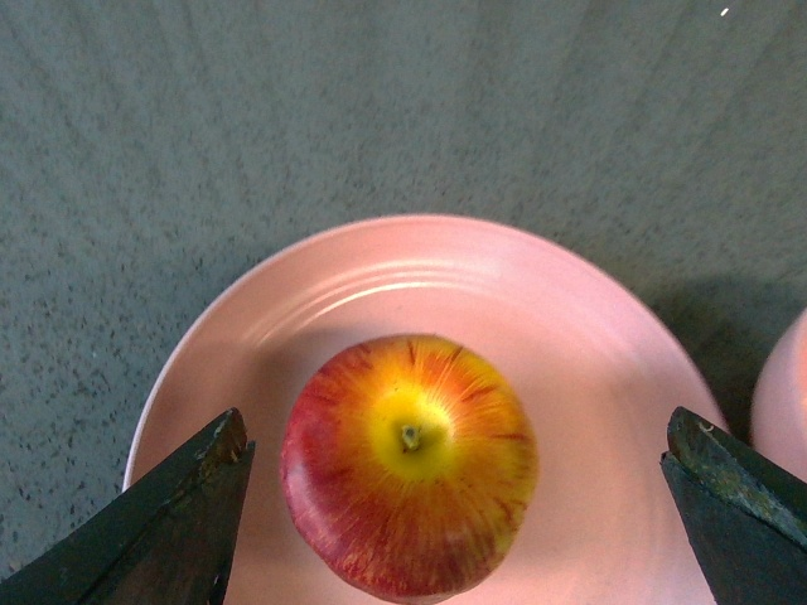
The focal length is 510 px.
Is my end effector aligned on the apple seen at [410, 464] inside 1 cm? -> no
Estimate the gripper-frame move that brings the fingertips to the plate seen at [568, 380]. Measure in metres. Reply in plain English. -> In the gripper frame, the offset from the fingertips to the plate seen at [568, 380] is 0.057 m right, 0.055 m down and 0.082 m forward.
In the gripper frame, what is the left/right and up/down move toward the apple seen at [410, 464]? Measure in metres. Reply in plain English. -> The in-plane displacement from the gripper axis to the apple seen at [410, 464] amounts to 0.007 m left and 0.022 m down.
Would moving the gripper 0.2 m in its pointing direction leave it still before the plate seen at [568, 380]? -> no
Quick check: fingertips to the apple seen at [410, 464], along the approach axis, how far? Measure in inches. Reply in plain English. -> The axial distance from the jaws to the apple seen at [410, 464] is 0.3 in.
